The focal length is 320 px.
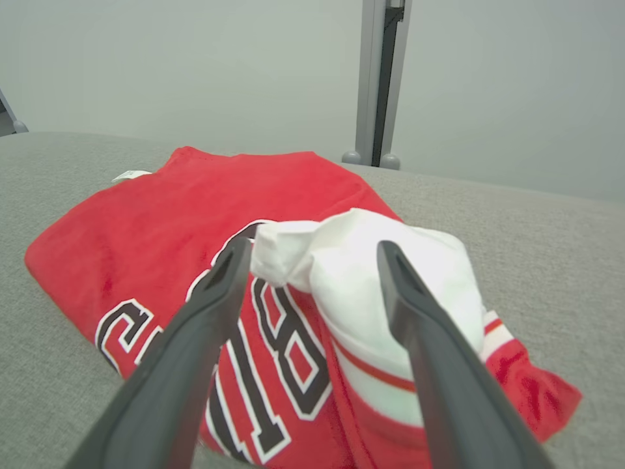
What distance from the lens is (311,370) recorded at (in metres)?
0.12

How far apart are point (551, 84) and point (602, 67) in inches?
2.69

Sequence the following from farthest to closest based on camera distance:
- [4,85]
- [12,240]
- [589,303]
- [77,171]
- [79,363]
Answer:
[4,85]
[77,171]
[12,240]
[589,303]
[79,363]

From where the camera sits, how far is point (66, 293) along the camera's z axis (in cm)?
17.2

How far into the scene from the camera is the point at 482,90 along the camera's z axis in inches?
20.15

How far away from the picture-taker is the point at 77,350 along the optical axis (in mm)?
170

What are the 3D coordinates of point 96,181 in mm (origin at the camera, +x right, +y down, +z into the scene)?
(-226, -56, 333)

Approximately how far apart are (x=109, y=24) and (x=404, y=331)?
83.7 cm

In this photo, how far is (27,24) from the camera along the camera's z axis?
69.0 cm

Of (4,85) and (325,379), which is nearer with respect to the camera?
(325,379)

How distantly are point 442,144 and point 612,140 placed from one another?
265 millimetres

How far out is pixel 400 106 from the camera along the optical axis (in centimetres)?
57.0

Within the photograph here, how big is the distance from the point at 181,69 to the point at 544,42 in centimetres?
64.5

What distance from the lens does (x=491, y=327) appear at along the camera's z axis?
0.15 m

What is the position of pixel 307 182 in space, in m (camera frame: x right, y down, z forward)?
(-0.004, -0.043, 0.264)

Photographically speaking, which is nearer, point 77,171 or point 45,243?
point 45,243

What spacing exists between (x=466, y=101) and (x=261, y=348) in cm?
55.7

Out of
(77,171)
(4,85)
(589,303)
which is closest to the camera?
(589,303)

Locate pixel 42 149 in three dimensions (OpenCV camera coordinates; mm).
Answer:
(-374, -118, 435)

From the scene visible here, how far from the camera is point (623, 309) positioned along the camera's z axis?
0.18 m

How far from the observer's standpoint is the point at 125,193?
0.25m

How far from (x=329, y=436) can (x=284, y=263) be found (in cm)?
6.5

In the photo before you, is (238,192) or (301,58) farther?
(301,58)
